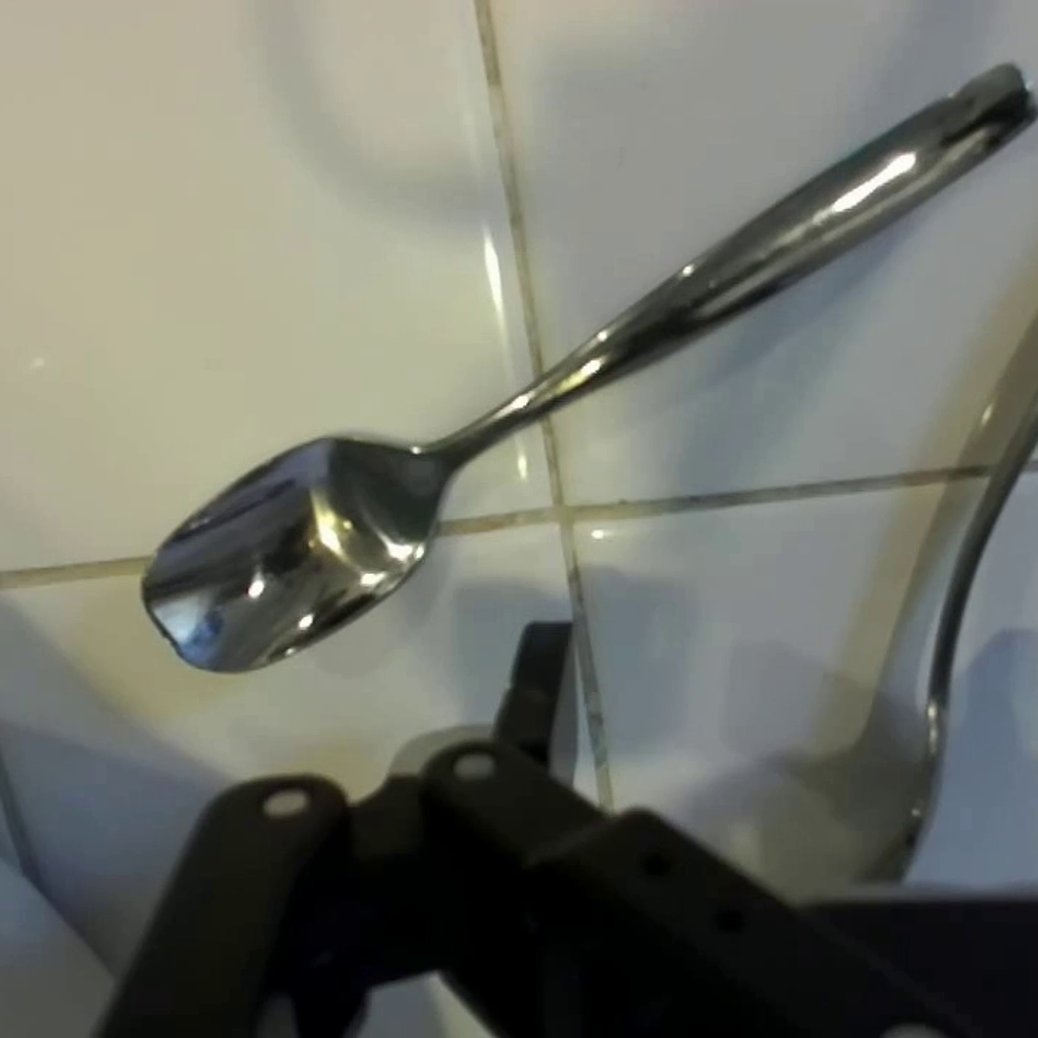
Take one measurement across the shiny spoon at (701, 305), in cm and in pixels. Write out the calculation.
True size ≈ 16.4 cm
Edge pixels: (159, 631), (1035, 105)
Apparent size = √((1035 - 159)² + (631 - 105)²) = 1022 px
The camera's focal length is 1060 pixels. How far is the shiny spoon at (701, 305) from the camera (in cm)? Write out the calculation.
Distance = focal length × true size / apparent size = 1060 × 16.4 / 1022 = 17.0 cm
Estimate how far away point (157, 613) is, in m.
0.172
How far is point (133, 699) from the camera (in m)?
0.198
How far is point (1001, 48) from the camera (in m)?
0.167
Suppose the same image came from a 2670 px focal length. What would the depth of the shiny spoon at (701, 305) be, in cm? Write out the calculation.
Distance = focal length × true size / apparent size = 2670 × 16.4 / 1022 = 42.8 cm
